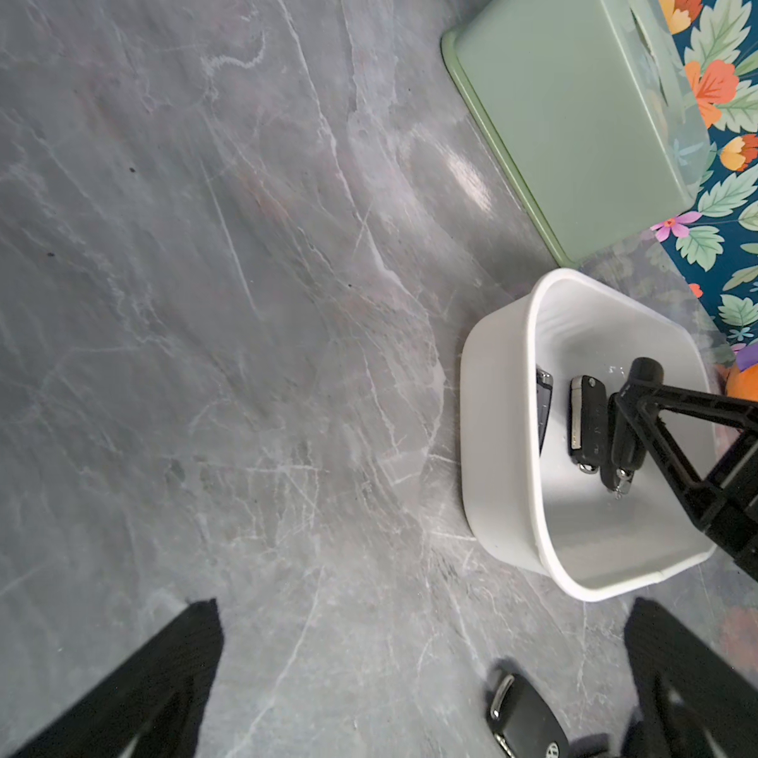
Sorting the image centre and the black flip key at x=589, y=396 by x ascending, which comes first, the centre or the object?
the centre
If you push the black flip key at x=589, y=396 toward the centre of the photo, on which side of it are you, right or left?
right
